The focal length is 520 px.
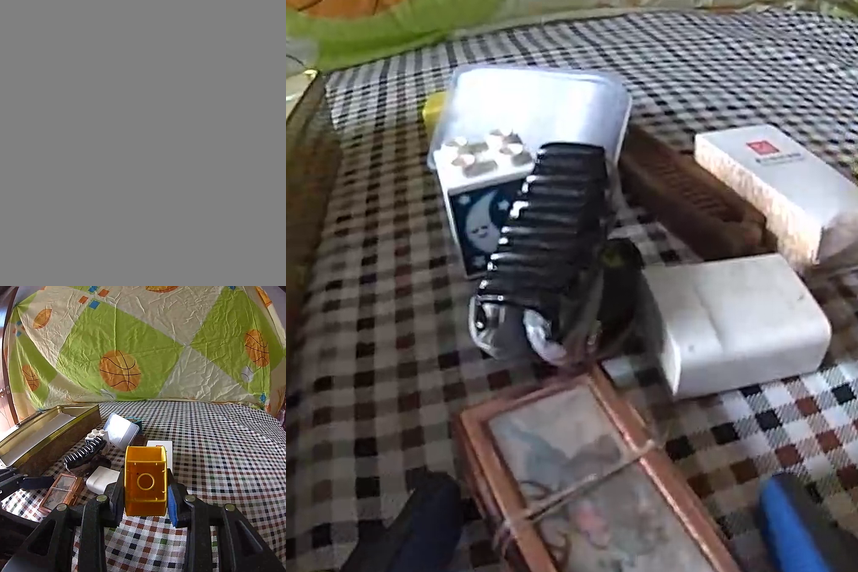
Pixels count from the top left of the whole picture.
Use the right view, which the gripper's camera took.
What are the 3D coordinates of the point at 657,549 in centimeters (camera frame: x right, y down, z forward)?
(1.6, 5.1, 9.1)

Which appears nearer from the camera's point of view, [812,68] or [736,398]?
[736,398]

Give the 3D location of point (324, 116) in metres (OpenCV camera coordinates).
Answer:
(-0.130, -0.092, 0.240)

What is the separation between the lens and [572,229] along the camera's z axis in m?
0.130

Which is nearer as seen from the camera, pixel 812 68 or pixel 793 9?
pixel 812 68

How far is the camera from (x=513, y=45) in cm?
40.4

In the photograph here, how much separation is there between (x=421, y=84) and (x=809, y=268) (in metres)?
0.302

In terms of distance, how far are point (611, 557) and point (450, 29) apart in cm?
44.4

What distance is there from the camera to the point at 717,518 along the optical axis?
0.361ft

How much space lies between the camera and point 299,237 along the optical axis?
0.182m

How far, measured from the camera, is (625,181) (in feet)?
0.690

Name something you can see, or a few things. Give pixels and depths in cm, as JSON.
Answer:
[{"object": "copper-framed box", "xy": [603, 524], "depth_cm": 9.6}]

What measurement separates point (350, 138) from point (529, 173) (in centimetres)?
19.6

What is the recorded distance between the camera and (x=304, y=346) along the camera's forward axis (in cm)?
15.8

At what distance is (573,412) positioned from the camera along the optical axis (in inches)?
4.65

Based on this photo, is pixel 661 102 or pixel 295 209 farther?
pixel 661 102

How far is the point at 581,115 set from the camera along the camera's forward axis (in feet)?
0.655

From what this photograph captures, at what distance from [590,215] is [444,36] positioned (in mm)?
371
